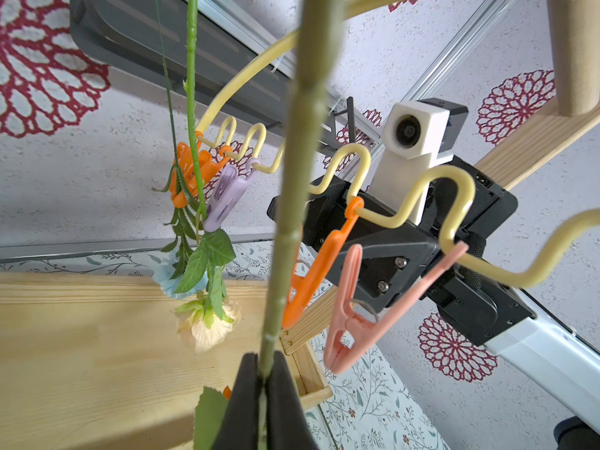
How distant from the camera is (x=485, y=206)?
0.770 feet

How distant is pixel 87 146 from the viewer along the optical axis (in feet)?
1.025

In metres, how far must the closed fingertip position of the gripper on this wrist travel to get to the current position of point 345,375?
0.604

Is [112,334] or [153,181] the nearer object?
[112,334]

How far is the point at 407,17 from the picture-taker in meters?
0.530

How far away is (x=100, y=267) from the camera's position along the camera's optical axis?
0.393 metres

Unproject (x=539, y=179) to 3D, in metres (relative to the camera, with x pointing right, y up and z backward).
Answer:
(0.534, 0.098, -0.641)

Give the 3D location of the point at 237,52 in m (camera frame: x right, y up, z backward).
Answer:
(-0.084, 0.214, -0.323)

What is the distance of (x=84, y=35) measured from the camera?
0.180 metres

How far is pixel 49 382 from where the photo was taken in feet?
0.865

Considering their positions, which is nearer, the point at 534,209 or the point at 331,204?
the point at 331,204

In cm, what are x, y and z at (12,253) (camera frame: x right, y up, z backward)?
(-43.6, -4.1, -32.8)

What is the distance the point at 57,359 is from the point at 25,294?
89 millimetres

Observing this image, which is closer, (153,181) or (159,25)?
(159,25)

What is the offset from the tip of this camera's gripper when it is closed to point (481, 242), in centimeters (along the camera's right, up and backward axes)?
(16.8, 3.6, -14.7)

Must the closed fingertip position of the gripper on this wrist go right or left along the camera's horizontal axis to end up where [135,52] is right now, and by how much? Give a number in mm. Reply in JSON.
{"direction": "left", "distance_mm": 133}

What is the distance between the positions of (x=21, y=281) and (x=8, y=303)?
4.0cm

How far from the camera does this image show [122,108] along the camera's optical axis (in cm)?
31.1

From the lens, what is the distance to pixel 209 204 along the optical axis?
211mm

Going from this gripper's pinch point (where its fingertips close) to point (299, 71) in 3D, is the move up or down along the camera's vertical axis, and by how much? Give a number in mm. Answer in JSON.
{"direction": "up", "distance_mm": 72}

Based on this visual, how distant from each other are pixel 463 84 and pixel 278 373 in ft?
2.837

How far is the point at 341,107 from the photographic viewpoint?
1.809 feet

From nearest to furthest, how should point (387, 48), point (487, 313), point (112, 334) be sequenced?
point (487, 313), point (112, 334), point (387, 48)

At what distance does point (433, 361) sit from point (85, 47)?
0.937m

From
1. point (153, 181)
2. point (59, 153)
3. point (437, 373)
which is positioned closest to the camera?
point (59, 153)

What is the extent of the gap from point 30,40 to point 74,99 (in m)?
0.063

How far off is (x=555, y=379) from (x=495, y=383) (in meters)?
0.552
